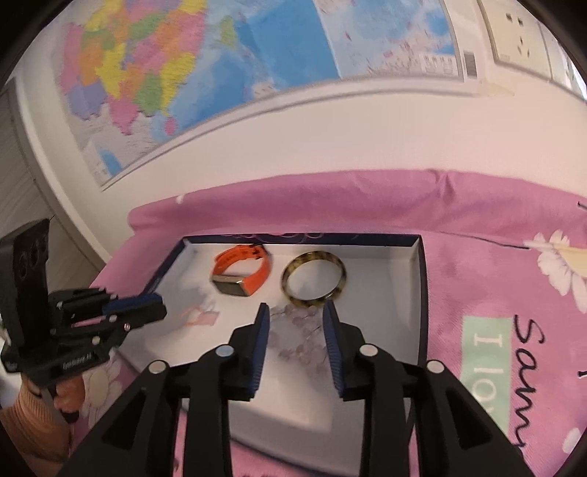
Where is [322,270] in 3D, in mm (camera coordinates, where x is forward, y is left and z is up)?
(216, -27, -16)

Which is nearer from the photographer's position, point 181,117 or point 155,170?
point 181,117

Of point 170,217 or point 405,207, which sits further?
point 170,217

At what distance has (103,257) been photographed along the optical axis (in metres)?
1.075

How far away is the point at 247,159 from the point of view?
29.9 cm

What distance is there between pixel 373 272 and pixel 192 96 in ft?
1.083

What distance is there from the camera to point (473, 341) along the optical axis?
0.121 metres

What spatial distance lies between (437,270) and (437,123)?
0.158m

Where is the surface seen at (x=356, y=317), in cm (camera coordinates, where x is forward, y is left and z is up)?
(17.2, -5.0, -5.1)

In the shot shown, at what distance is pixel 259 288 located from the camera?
224 mm

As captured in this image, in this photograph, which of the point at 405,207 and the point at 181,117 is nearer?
the point at 405,207

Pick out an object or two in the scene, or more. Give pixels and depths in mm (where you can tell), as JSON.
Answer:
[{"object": "dark-walled box", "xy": [422, 294], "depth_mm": 144}, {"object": "clear bead bracelet", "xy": [305, 330]}, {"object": "pink flowered cloth", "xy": [477, 294], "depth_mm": 142}, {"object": "tortoiseshell bangle", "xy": [314, 279]}, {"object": "orange watch", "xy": [242, 273]}]

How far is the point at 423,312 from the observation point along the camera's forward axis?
0.133 m

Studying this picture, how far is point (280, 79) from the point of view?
199 millimetres

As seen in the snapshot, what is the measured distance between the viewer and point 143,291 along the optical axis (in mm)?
237

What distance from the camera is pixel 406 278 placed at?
0.180 m

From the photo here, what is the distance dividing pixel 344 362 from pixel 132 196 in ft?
2.125

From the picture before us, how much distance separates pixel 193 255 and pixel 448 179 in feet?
1.132
